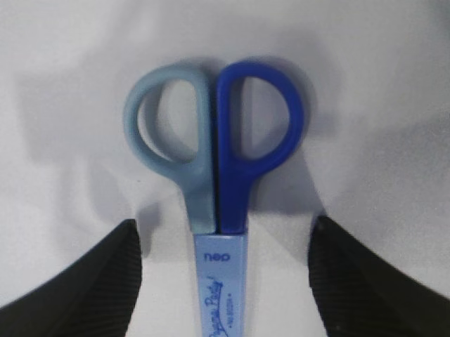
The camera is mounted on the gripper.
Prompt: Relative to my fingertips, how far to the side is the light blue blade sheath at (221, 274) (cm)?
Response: left 0.1 cm

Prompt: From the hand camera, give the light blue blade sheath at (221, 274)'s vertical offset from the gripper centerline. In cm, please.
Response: down 1.3 cm

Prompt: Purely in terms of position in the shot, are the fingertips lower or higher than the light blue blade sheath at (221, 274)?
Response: higher

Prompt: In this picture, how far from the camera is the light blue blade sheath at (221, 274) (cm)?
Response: 11.9 cm

